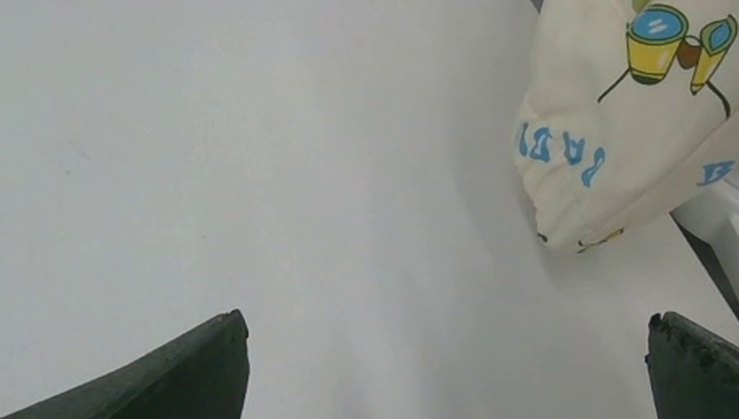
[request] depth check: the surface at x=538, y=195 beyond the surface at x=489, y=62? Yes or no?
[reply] no
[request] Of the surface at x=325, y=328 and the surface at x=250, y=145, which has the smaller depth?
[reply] the surface at x=325, y=328
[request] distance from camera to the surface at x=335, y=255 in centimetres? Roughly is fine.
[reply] roughly 29 cm
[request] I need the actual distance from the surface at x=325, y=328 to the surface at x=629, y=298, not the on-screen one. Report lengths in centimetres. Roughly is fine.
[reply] roughly 13 cm
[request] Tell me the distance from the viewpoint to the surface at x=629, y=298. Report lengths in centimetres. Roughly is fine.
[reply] roughly 29 cm
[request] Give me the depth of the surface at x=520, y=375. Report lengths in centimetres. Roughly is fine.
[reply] roughly 26 cm
